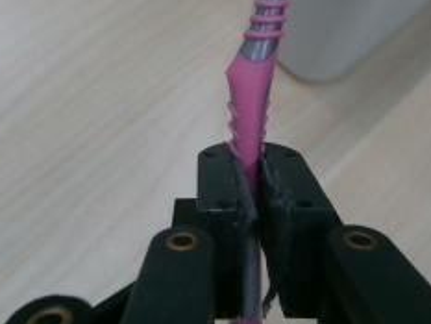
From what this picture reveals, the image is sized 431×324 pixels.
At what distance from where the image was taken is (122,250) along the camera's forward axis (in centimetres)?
20.7

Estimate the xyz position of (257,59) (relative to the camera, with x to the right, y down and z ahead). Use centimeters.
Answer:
(1.0, -2.3, 9.0)

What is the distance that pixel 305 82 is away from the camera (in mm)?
250

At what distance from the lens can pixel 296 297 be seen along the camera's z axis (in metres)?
0.077

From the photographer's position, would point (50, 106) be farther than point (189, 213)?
Yes

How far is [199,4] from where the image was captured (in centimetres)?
27.1

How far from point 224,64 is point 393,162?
0.117 meters

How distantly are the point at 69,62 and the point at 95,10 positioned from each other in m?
0.044

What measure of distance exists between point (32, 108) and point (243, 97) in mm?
186

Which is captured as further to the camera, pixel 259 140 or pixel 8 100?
pixel 8 100

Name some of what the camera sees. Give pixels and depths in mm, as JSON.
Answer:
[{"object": "handle", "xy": [248, 112], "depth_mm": 92}]

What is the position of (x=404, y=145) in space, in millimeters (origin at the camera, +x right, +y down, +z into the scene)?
(111, -10, 237)

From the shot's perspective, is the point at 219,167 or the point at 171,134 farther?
the point at 171,134

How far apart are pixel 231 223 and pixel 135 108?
176 millimetres

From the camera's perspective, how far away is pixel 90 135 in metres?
0.230

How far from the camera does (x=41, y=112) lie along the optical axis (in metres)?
0.235

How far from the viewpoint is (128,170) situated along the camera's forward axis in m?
0.223

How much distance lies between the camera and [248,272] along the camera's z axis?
0.091 meters
